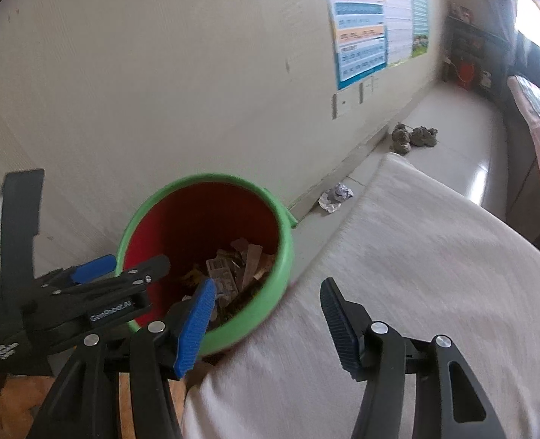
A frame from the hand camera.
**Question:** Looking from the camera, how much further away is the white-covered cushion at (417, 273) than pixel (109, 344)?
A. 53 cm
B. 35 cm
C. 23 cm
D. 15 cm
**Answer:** D

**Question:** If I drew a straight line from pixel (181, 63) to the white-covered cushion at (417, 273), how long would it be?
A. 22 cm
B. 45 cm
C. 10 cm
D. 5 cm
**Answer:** B

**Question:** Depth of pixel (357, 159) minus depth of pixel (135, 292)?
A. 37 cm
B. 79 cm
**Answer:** B

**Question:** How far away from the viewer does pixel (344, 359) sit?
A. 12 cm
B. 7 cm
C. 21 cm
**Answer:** B

